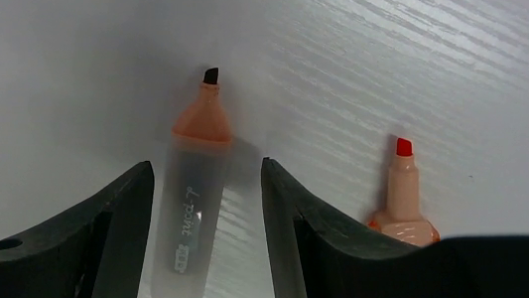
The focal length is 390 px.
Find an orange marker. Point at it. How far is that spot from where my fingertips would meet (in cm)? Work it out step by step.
Where the fingertips would meet: pixel (206, 168), depth: about 14.9 cm
Orange marker: pixel (201, 134), depth: about 14.6 cm
Ahead = object depth - fingertip depth = 14.6 - 14.9 = -0.3 cm
Right of the fingertips: about -0.2 cm
Down from the fingertips: about -1.3 cm
Total distance = sqrt(ahead^2 + right^2 + down^2) = sqrt((-0.3)^2 + (-0.2)^2 + (-1.3)^2) = 1.3 cm
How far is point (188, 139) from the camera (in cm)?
14.7
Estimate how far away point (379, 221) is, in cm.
15.7
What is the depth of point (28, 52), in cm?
15.3
